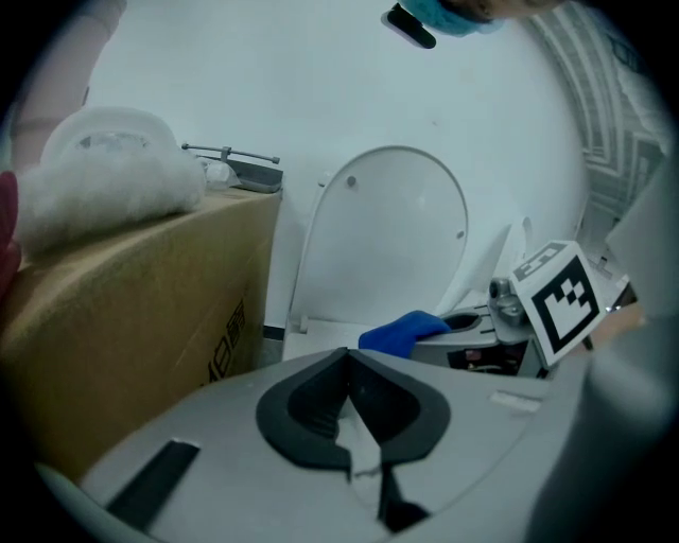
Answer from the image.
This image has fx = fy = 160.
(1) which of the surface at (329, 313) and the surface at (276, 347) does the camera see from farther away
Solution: The surface at (276, 347) is the farther one.
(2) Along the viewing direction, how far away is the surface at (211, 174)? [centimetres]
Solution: The camera is 23.1 centimeters from the surface at (211, 174).
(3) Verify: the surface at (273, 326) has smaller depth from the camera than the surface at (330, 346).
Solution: No.
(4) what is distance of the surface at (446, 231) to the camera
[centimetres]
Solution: Looks like 31.5 centimeters.
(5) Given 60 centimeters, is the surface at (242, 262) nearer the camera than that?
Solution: Yes.
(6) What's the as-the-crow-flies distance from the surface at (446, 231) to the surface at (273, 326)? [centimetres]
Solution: About 74.8 centimeters.
